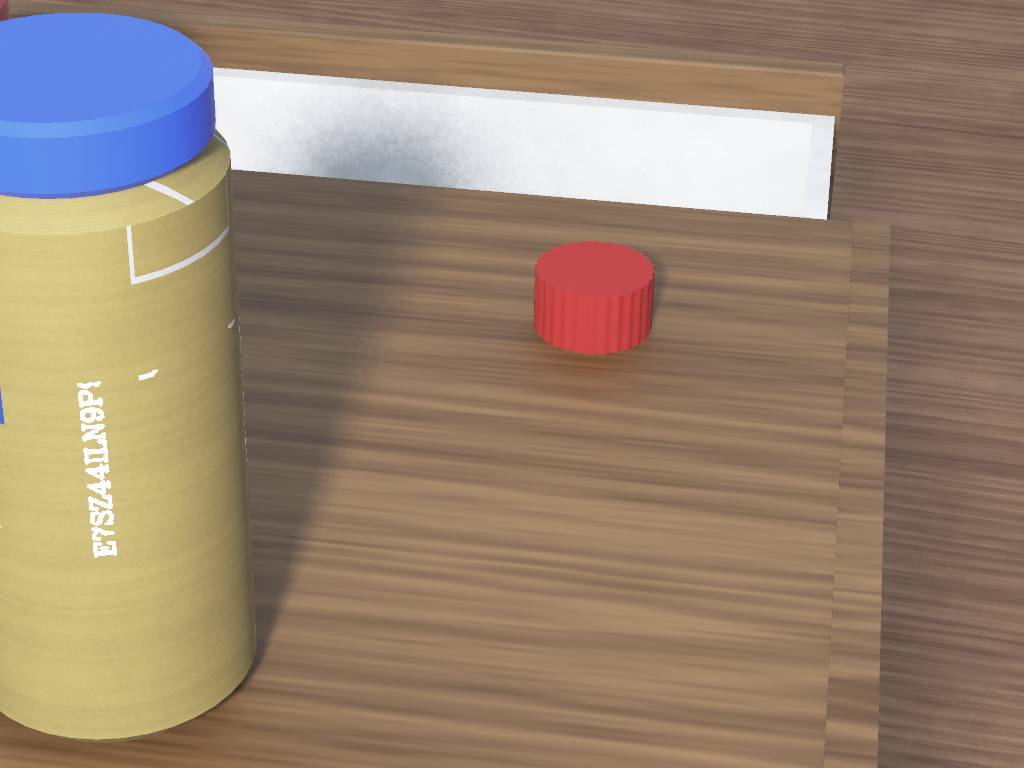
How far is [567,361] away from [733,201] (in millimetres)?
248

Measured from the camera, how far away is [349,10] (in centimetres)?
197.0

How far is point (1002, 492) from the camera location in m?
1.33

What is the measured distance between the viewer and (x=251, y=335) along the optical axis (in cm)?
61.9

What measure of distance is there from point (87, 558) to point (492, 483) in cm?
14.3

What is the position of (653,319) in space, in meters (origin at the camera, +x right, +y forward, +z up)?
(0.040, 0.631, 0.018)

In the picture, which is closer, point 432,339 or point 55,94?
point 55,94

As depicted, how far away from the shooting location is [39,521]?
0.43 metres

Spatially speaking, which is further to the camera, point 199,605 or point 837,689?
point 837,689

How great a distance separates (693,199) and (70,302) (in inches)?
18.16

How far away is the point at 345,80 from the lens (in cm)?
84.6

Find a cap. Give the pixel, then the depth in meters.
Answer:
(593, 297), 0.604 meters

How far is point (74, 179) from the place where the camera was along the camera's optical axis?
1.311 feet

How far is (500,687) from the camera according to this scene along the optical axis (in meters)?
0.49

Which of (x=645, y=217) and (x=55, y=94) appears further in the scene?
(x=645, y=217)

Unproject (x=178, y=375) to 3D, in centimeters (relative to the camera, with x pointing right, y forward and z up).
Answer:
(-6.4, 42.7, 0.2)

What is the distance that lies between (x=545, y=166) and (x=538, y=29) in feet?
3.67

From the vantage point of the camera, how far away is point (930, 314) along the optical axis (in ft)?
4.97
